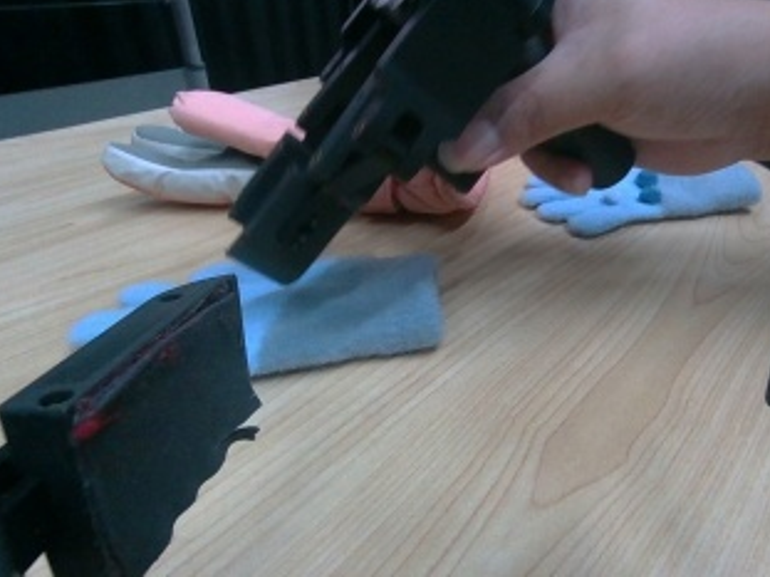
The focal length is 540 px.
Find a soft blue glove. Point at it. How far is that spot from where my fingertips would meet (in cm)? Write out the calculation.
Where the fingertips would meet: pixel (506, 311), depth ≈ 11.2 cm
Soft blue glove: pixel (652, 196), depth ≈ 29.9 cm
Forward = object depth - fingertip depth = 29.9 - 11.2 = 18.7 cm
Right of the fingertips ≈ 9.9 cm
Down from the fingertips ≈ -5.3 cm
Straight-line distance = √(forward² + right² + down²) = √(18.7² + 9.9² + (-5.3)²) = 21.8 cm
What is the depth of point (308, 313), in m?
0.20
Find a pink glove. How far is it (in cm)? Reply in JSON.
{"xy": [216, 115], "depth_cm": 27.6}
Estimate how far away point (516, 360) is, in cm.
19.6
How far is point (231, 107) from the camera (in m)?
0.28
